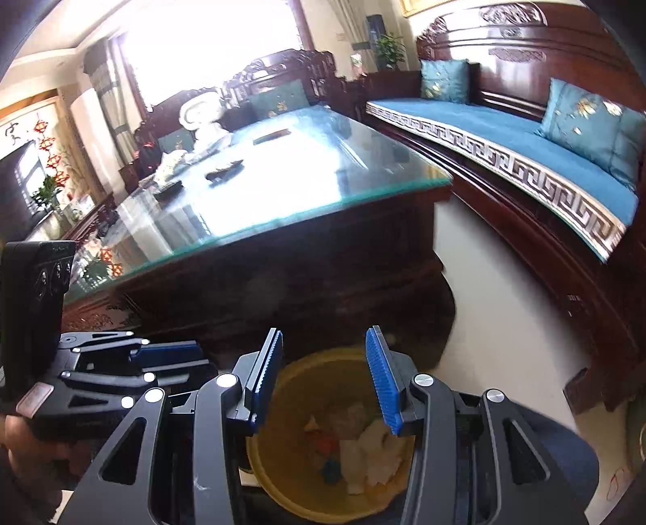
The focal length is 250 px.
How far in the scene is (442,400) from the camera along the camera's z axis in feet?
0.213

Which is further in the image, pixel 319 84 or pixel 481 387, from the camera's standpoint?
pixel 319 84

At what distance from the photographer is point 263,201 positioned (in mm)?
305

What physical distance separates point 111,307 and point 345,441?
0.549m

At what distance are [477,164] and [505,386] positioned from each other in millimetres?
683

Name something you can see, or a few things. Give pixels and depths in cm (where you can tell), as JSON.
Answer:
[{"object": "bin", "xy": [283, 489]}, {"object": "tissue", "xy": [371, 449], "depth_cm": 41.3}]

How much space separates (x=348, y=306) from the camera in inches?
14.11

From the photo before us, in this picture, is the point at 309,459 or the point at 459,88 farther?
the point at 459,88

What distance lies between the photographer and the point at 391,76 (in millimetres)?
1411

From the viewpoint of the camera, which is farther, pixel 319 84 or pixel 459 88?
pixel 319 84

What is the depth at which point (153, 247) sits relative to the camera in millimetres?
301

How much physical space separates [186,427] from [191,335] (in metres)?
0.364

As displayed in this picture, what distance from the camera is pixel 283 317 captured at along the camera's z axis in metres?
0.362

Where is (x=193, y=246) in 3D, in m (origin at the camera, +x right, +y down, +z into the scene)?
(-0.153, -0.020, 0.267)

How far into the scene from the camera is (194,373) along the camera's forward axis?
139 mm

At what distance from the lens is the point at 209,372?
147mm

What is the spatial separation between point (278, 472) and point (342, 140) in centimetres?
61.5

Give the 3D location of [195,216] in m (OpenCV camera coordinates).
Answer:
(-0.191, -0.071, 0.337)
